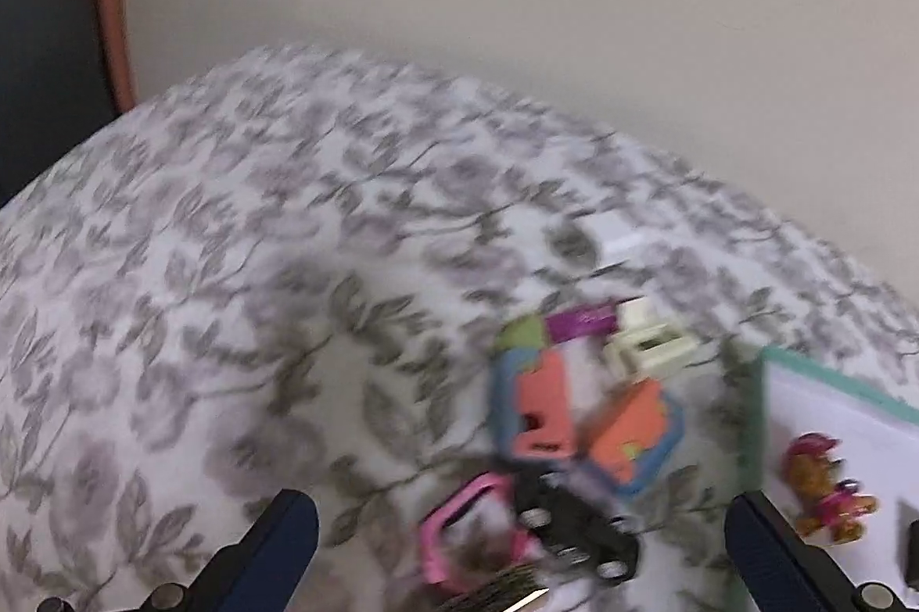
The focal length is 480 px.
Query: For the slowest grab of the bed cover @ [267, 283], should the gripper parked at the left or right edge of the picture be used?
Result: right
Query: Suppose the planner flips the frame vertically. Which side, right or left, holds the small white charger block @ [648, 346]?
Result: right
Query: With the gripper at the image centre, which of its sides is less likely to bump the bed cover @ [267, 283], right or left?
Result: right
